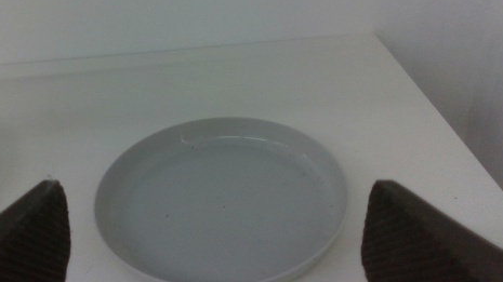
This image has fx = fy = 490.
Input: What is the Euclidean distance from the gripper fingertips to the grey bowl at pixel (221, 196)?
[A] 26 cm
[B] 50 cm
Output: A
